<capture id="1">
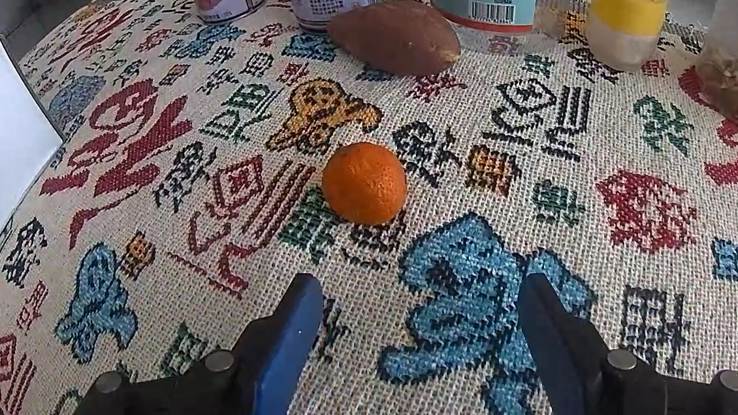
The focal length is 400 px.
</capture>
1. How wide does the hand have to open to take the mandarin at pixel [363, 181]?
Approximately 3.1 centimetres.
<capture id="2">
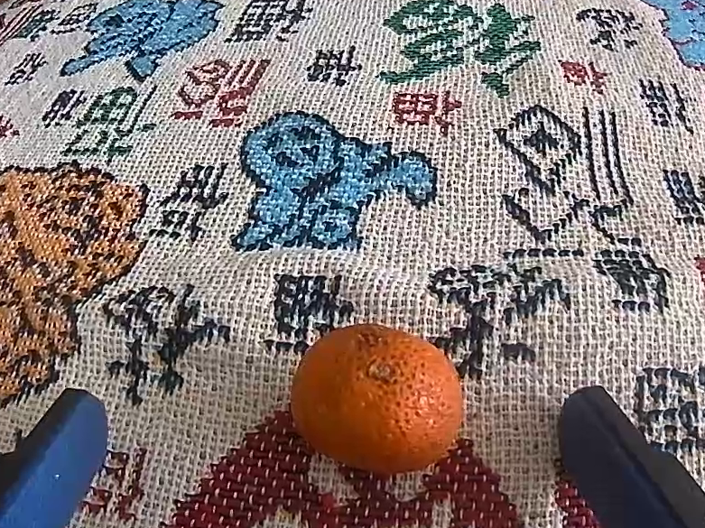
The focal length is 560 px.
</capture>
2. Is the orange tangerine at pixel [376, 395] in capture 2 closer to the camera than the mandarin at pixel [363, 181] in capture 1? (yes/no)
Yes.
